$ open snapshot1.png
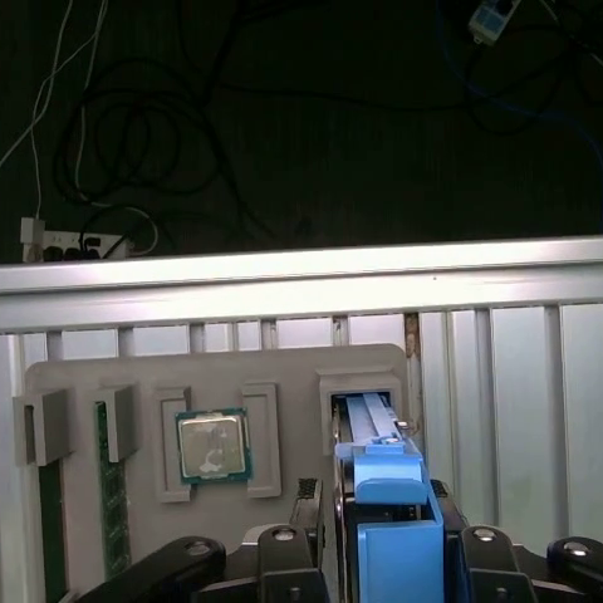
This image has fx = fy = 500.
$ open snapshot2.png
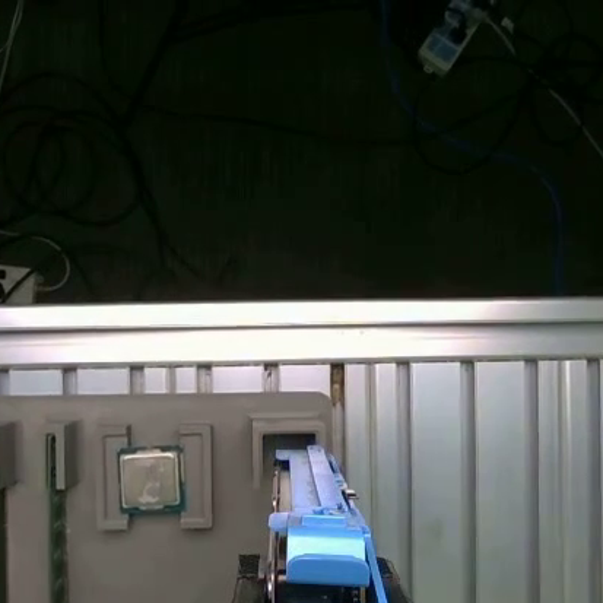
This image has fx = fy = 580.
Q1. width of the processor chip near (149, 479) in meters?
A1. 0.036 metres.

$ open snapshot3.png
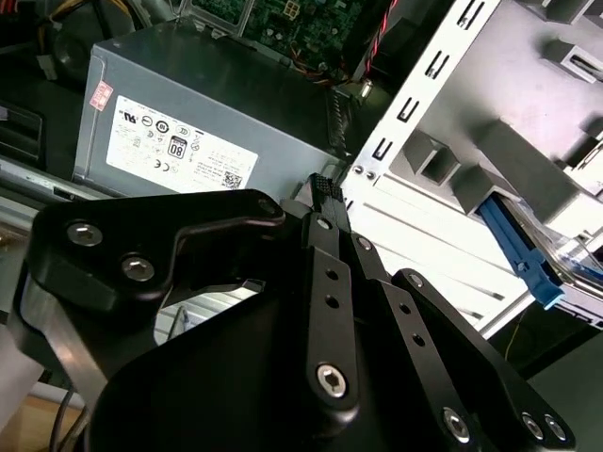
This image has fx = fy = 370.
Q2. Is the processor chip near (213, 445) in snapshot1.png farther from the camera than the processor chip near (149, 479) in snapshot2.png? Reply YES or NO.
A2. NO.

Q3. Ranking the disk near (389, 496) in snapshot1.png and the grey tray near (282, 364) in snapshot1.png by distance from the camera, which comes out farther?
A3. The grey tray.

